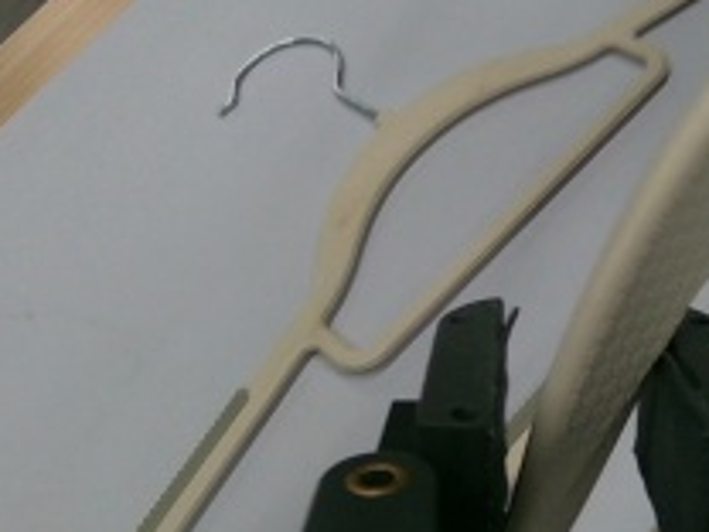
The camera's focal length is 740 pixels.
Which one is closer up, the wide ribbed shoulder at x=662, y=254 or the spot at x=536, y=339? wide ribbed shoulder at x=662, y=254
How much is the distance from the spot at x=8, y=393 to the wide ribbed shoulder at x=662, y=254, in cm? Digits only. 25.0
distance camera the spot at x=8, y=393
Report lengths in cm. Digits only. 27.1
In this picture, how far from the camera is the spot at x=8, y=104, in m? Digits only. 0.415
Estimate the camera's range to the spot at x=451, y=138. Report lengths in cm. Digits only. 26.4
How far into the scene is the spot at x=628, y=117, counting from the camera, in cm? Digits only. 24.1
